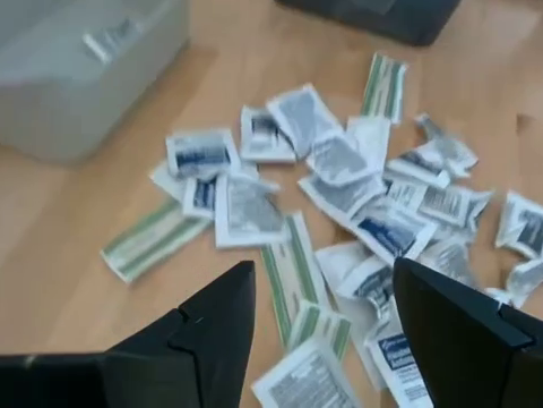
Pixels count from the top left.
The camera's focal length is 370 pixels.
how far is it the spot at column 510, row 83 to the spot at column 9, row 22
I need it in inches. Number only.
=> 18.0
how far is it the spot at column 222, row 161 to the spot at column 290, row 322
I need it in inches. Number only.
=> 4.7
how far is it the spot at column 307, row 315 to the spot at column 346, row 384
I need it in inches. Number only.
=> 1.7
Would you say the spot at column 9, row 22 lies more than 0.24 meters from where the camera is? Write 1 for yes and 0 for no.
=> 1
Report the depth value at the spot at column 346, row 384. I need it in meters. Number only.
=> 0.198
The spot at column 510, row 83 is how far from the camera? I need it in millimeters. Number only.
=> 356
